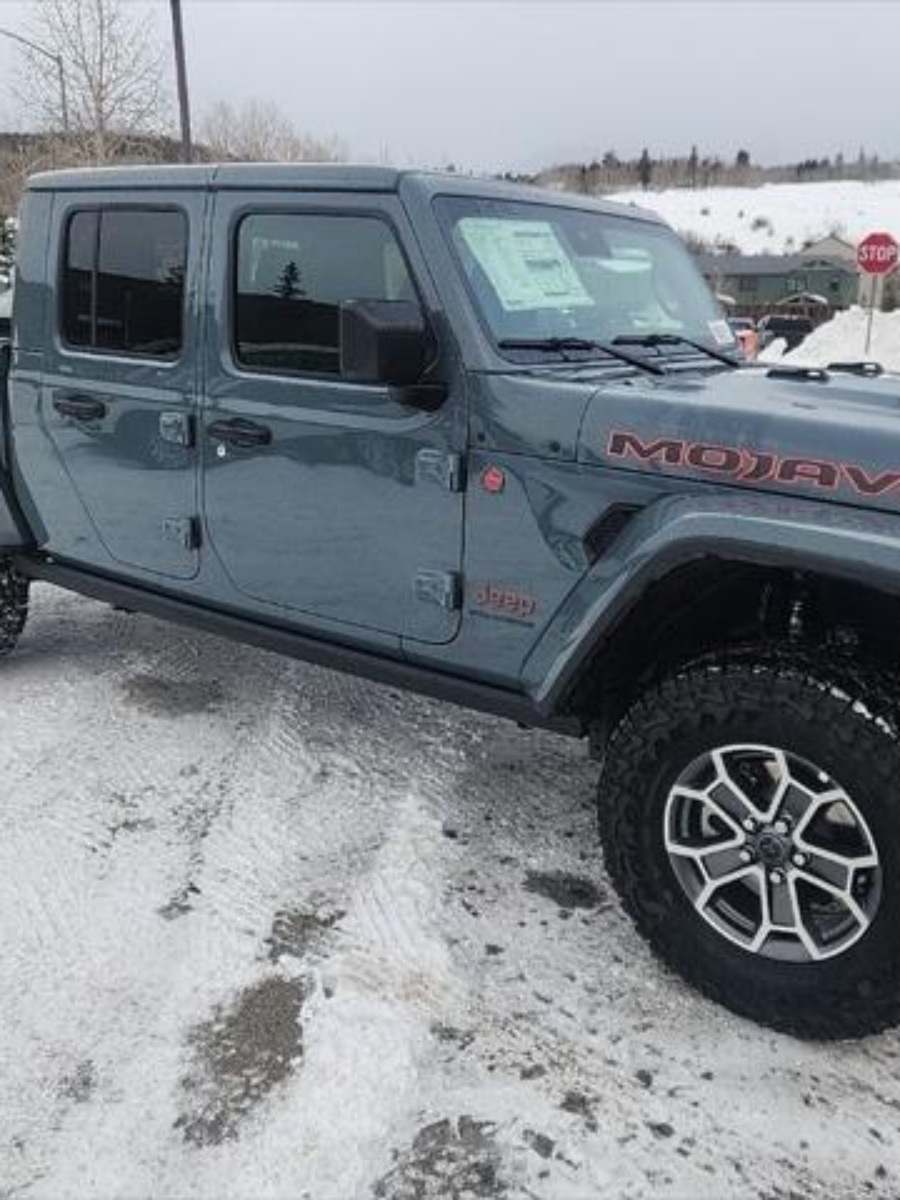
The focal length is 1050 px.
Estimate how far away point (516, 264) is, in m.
3.02
